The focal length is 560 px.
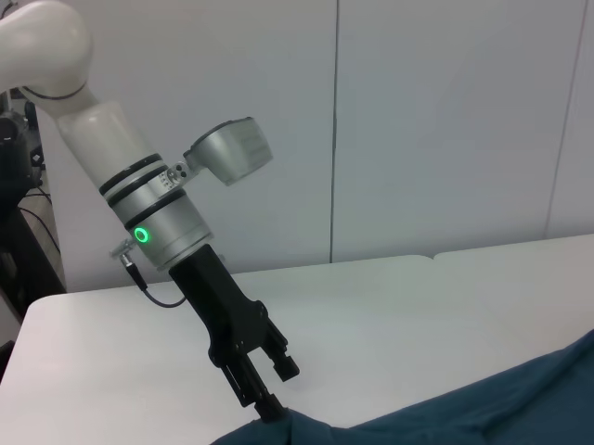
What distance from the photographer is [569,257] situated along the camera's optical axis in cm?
86.6

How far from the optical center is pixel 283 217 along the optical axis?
2.686 ft

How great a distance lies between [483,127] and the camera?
2.669ft

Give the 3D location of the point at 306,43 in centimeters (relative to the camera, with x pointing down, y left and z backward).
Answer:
(-23.0, -0.5, -71.5)

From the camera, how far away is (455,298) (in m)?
0.758

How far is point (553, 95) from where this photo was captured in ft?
2.657

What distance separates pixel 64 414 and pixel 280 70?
468mm

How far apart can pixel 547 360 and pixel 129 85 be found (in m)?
0.582

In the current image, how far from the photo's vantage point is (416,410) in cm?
55.1

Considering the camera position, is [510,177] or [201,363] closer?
[201,363]

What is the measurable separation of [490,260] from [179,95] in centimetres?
51.4

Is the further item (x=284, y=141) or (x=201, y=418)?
(x=284, y=141)

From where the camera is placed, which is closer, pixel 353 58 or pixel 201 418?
pixel 201 418

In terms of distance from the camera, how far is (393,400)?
57.1 cm

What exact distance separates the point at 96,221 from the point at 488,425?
552 millimetres

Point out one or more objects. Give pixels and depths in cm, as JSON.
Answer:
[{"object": "white wall", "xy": [445, 121], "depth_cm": 79.9}]

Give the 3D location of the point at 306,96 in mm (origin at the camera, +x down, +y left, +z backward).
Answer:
(-169, -6, -746)

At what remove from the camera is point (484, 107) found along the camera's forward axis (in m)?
0.799
